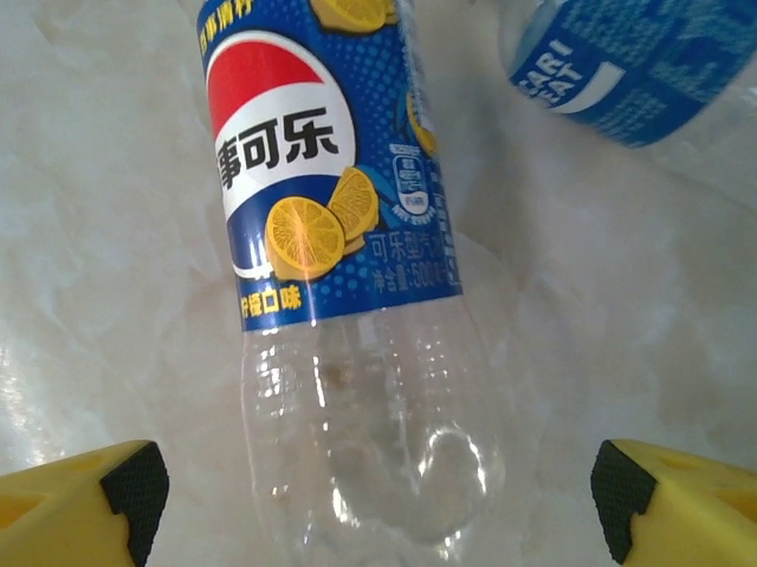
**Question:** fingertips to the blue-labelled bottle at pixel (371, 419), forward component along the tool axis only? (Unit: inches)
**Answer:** 2.0 inches or so.

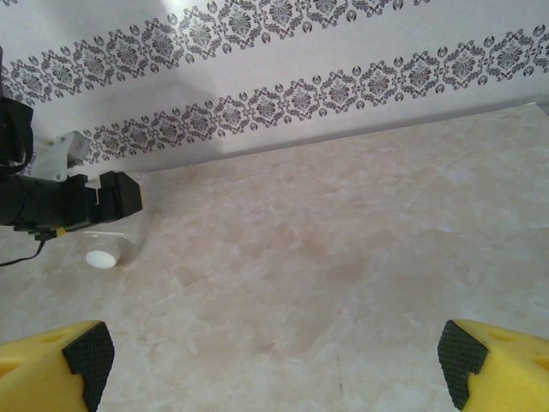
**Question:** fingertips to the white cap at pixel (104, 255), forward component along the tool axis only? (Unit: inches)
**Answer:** 12.0 inches or so.

